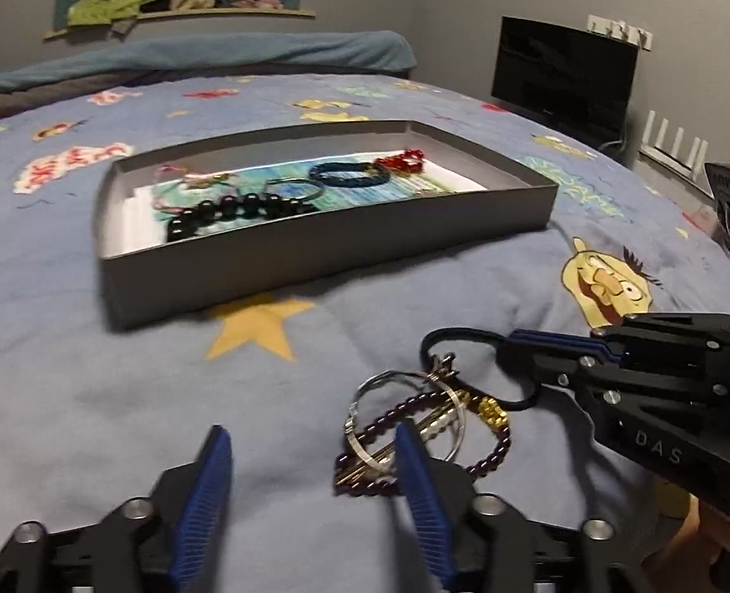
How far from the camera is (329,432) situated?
0.446ft

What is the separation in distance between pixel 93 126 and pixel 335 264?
23.06 inches

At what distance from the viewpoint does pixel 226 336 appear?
15.3 cm

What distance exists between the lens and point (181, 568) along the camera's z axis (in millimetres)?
55

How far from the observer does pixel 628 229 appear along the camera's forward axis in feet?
1.177

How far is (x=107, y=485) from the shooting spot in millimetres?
96

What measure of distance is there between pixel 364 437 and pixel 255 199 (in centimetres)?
16.7

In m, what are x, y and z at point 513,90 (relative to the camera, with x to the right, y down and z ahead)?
(0.719, -0.966, 1.552)

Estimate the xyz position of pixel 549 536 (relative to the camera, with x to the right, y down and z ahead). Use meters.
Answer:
(0.044, 0.052, 0.069)

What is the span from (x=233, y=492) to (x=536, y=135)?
0.818 m

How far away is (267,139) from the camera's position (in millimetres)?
318

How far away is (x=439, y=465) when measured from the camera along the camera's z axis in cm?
9.3

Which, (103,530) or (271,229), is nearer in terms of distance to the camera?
(103,530)

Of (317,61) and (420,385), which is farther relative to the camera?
(317,61)

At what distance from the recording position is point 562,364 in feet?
0.512

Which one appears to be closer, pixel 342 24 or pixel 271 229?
pixel 271 229

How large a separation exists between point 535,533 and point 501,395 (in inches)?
3.90

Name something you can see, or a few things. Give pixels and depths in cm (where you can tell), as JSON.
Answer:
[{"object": "silver ring", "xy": [403, 416]}, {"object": "grey tray", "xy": [326, 245], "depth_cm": 17.9}, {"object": "black screen", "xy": [563, 78], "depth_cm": 130.7}]
